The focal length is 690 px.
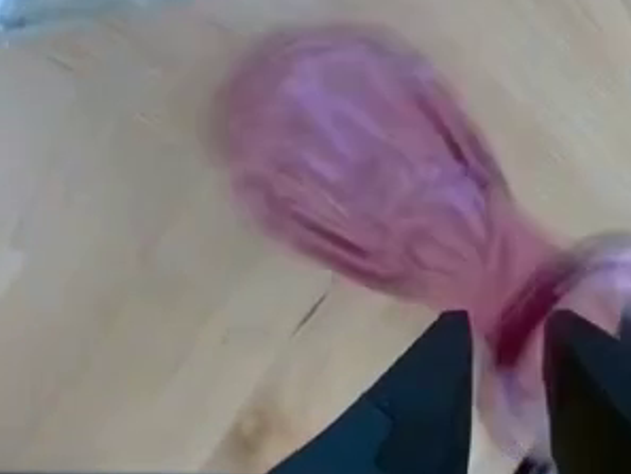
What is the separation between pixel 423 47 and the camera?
232 mm

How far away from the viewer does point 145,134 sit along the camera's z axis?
1.164 ft

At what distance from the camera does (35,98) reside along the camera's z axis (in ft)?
1.10

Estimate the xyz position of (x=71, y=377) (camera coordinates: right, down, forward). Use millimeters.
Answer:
(-122, 71, 380)

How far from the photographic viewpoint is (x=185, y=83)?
1.159 ft

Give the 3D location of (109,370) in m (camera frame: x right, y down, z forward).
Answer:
(-0.105, 0.070, 0.386)

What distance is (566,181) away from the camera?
27.1 centimetres

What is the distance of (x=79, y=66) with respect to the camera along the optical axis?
337 millimetres

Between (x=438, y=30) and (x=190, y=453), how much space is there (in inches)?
11.50

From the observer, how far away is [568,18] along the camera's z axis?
24.8 cm

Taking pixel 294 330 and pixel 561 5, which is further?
pixel 294 330

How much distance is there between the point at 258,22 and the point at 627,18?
5.92 inches

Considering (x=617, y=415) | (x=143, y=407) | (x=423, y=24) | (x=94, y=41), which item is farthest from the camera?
(x=143, y=407)

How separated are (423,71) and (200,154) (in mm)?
163

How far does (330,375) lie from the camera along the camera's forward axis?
434mm

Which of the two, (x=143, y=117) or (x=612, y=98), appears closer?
(x=612, y=98)

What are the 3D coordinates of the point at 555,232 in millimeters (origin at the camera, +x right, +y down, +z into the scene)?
(101, -2, 277)

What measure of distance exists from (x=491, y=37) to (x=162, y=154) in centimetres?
18.5

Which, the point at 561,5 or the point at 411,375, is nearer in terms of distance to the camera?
the point at 411,375

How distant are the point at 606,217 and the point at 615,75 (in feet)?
0.20

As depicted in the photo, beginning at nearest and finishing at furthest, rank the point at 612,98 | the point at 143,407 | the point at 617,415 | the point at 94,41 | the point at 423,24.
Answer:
1. the point at 617,415
2. the point at 423,24
3. the point at 612,98
4. the point at 94,41
5. the point at 143,407

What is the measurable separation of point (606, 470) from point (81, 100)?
31.6cm

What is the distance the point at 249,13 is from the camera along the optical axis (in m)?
0.21
